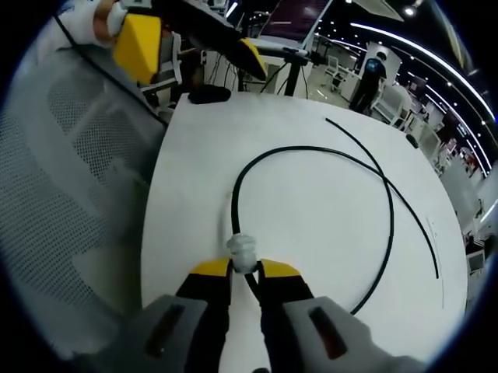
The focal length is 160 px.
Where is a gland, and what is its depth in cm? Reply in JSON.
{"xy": [242, 250], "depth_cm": 11.8}
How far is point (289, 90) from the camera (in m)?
0.531
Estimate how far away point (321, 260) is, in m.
0.160
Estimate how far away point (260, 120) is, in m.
0.312
